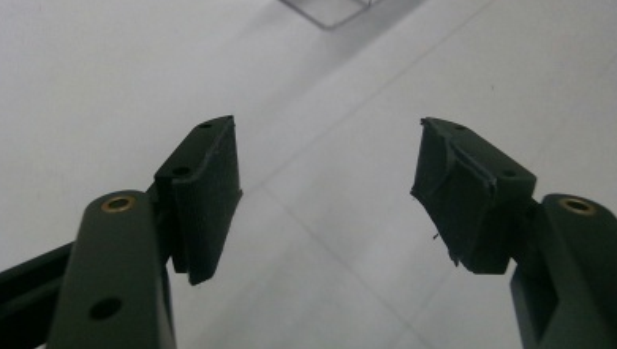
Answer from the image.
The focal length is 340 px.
**How distant is pixel (613,120) from the box at (334,3)?
[A] 400 mm
[B] 1670 mm
[C] 817 mm
[D] 195 mm**
D

**Does pixel (613,120) appear closer to the camera than pixel (461,341) in this picture?
[A] Yes
[B] No**
B

**Checking: how far is pixel (370,229) from pixel (461,341)?
[A] 42 mm
[B] 83 mm
[C] 59 mm**
C

**Estimate the distance that separates pixel (78,71) and pixel (439,33).
[A] 63 mm
[B] 152 mm
[C] 97 mm
[D] 237 mm**
D

**Check whether the distance from the camera to the box at (334,3) exceeds 430 mm.
[A] Yes
[B] No**
B

**From the camera's point of view, is pixel (370,229) or pixel (78,71) farther away?
[A] pixel (78,71)
[B] pixel (370,229)**
A

